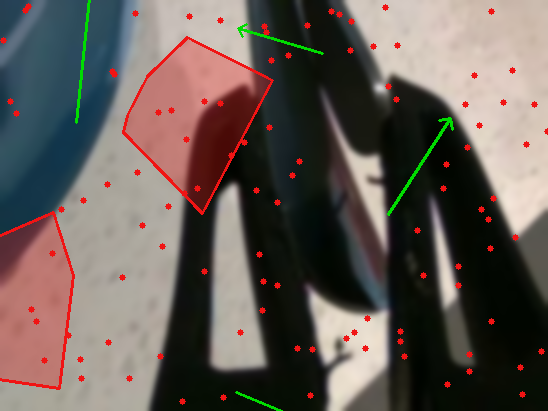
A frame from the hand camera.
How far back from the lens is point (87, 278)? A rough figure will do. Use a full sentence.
The depth at point (87, 278) is 169 mm.
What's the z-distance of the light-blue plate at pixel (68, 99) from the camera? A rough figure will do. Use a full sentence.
Relative to the camera, the light-blue plate at pixel (68, 99) sits at a depth of 154 mm.
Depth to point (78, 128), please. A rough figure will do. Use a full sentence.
From where the picture was taken, point (78, 128) is about 151 mm away.
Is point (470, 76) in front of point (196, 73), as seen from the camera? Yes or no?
No.
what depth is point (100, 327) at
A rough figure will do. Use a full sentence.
Along the camera's viewing axis, point (100, 327) is 169 mm out.
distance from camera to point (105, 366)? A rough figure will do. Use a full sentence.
The estimated depth of point (105, 366) from the camera is 169 mm.
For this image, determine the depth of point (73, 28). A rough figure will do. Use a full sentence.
From the look of it, point (73, 28) is 156 mm from the camera.
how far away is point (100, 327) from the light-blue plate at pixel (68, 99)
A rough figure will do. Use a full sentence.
Between the light-blue plate at pixel (68, 99) and point (100, 327), the distance is 47 mm.
